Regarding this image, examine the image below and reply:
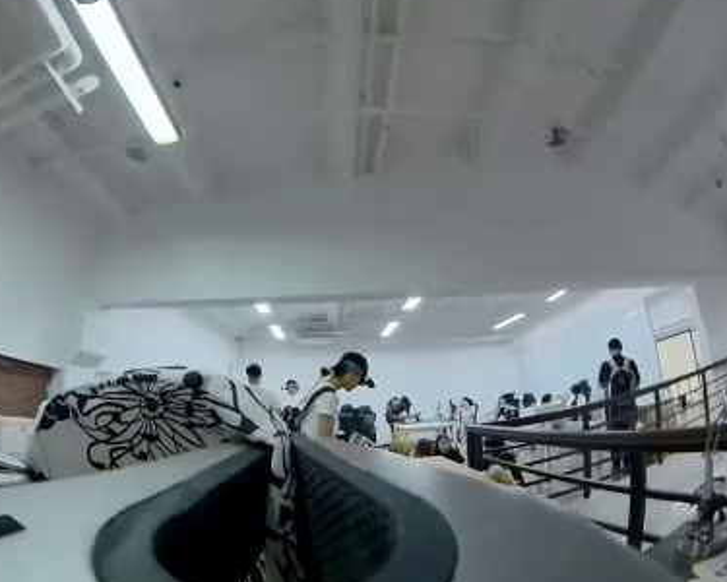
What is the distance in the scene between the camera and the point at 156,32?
1.23 m

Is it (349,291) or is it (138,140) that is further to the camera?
(349,291)

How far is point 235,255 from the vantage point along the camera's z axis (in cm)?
249.8

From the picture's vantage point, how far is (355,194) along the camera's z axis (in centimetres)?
286.2

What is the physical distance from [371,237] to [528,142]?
2142mm

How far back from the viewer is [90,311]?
6.779ft

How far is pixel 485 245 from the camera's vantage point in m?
2.90

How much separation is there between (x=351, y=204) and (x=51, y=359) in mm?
3288

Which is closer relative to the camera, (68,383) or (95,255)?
(68,383)

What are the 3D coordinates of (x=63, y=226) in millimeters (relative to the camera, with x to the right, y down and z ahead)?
(-2824, -662, 1820)

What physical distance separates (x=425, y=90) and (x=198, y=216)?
2459mm

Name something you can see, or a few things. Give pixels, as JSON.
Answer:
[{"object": "cloth", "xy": [266, 579]}]

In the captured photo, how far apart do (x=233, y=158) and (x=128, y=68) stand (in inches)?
58.56

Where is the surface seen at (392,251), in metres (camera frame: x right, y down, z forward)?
(0.272, -0.364, 2.727)

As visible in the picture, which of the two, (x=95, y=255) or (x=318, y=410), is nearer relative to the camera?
(x=318, y=410)

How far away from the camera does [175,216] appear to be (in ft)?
8.37

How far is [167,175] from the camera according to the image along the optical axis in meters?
2.39

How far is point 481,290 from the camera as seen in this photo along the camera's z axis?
9.128 feet
